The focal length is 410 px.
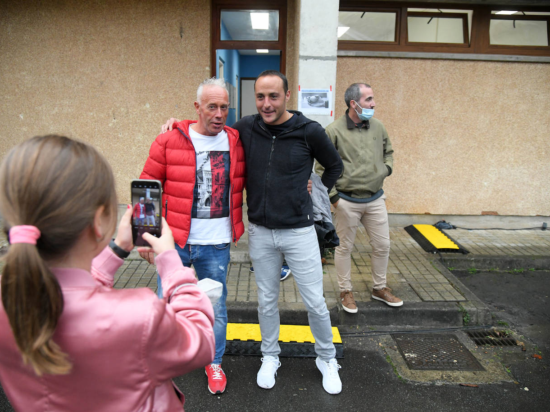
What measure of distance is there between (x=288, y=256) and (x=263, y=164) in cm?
67

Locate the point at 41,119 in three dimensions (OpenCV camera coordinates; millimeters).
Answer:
(-3486, -1286, 5997)

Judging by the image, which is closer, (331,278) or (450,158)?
(331,278)

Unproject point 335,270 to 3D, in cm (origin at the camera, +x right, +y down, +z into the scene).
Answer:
(70, 76, 480)

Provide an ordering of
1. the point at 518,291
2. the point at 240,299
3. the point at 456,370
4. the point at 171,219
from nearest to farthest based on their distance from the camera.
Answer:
the point at 171,219 < the point at 456,370 < the point at 240,299 < the point at 518,291

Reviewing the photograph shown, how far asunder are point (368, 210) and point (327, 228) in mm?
1010

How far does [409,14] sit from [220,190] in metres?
4.86

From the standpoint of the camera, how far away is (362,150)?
3833 mm

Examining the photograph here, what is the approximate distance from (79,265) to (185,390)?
2242mm

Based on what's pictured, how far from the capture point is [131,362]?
101 cm

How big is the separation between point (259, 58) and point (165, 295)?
475 inches

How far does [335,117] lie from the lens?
6259 millimetres

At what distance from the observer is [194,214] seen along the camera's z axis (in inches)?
106

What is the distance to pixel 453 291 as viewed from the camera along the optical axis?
4.29 metres

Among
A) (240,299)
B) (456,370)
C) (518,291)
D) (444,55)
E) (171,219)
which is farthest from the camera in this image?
(444,55)

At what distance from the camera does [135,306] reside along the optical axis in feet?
3.25

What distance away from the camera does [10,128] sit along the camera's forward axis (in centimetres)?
603

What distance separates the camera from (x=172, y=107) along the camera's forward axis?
236 inches

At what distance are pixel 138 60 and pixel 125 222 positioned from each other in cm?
507

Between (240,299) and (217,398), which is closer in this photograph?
(217,398)

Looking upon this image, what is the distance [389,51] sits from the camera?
19.6ft

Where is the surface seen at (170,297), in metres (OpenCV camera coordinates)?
(-0.31, 0.27, 1.21)

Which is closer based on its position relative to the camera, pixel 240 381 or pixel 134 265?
pixel 240 381
